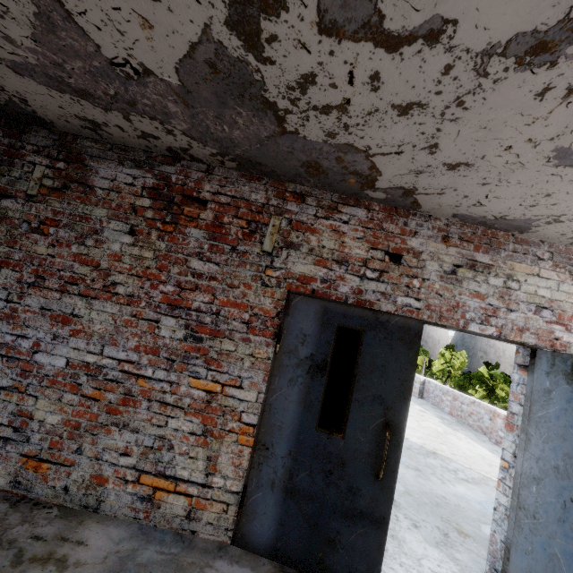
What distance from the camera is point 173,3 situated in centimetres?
129

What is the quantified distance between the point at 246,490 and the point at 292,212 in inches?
97.6

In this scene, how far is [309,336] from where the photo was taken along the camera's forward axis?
2541mm

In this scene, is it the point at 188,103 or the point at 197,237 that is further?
the point at 197,237

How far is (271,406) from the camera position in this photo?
250 cm

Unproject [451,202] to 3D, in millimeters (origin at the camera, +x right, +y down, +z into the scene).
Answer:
(1403, -711, 2434)

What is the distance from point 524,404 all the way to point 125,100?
4188 mm

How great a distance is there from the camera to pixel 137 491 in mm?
2432

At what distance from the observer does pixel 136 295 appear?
102 inches

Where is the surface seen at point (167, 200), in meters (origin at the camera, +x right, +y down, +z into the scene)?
(-1.12, -0.80, 2.70)

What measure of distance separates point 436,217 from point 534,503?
2.53 metres

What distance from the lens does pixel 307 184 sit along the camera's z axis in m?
2.70

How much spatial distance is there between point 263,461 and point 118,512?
1284 millimetres

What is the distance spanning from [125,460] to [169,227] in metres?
2.07

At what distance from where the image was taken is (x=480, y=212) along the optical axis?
2488mm

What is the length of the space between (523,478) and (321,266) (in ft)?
8.26

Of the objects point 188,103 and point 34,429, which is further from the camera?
point 34,429

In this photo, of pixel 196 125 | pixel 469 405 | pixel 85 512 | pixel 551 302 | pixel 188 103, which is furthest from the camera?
pixel 469 405

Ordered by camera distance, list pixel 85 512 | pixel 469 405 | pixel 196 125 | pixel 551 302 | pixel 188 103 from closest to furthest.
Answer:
pixel 188 103 < pixel 196 125 < pixel 85 512 < pixel 551 302 < pixel 469 405

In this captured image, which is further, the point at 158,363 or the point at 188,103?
the point at 158,363

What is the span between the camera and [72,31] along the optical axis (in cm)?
156

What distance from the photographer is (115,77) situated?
184cm

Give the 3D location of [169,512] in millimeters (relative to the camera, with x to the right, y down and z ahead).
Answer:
(-987, 1909, 2420)
